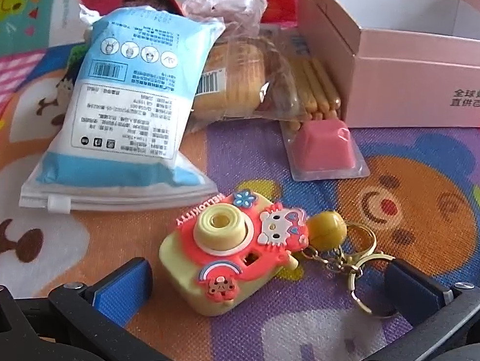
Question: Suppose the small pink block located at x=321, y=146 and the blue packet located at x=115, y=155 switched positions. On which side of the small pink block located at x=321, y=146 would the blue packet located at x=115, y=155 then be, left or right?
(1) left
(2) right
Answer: (2) right

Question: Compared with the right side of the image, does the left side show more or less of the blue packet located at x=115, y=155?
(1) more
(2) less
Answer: (1) more

